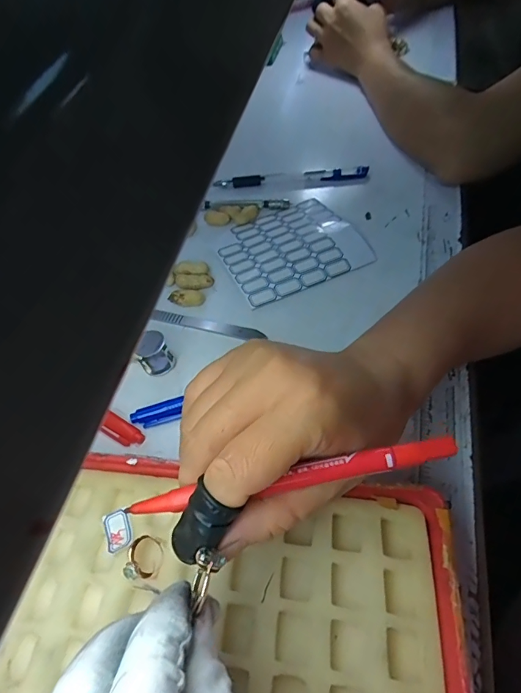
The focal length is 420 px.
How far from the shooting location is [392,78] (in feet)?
1.61

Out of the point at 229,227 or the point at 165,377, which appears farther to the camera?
the point at 229,227

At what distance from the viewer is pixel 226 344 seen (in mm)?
327

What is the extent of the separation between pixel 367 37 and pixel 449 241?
1.053ft

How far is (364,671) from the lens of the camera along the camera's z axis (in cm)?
18.6

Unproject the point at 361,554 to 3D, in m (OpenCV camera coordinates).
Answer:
(0.051, 0.106, 0.215)

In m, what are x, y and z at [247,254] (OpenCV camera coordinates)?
(-0.012, -0.082, 0.379)

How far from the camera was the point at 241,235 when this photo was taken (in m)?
0.40

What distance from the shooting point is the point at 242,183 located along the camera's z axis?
44.9 centimetres

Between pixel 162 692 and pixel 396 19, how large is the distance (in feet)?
3.19

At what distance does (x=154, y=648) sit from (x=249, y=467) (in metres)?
0.06

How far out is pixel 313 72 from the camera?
610mm

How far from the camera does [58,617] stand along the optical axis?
205mm

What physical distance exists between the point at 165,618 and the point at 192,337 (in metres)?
0.22

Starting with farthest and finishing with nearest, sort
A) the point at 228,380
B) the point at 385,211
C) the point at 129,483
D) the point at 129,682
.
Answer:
the point at 385,211, the point at 129,483, the point at 228,380, the point at 129,682

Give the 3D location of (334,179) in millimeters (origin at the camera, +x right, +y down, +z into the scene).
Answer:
(76, -172, 441)

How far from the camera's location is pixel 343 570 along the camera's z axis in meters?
0.21

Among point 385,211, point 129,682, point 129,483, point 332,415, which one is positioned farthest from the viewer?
point 385,211

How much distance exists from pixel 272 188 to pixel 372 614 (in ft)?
1.25

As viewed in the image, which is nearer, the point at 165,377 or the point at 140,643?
the point at 140,643

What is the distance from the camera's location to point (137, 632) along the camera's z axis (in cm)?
13.4

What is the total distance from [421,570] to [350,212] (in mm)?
306

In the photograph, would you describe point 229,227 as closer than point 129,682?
No
